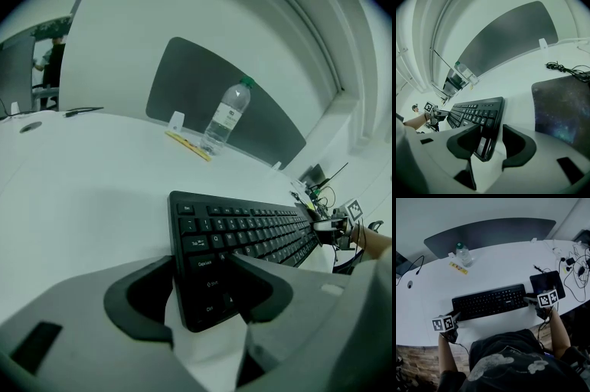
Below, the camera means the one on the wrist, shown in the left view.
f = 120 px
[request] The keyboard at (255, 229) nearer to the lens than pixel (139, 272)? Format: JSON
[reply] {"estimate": false}
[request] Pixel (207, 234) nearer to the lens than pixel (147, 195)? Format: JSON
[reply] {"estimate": true}
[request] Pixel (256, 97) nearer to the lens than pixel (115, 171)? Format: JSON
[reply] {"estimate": false}
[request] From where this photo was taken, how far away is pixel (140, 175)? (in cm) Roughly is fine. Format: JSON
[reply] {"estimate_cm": 16}
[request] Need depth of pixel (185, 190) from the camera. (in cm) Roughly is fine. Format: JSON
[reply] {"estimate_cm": 18}
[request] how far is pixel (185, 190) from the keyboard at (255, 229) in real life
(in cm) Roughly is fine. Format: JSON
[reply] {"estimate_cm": 12}
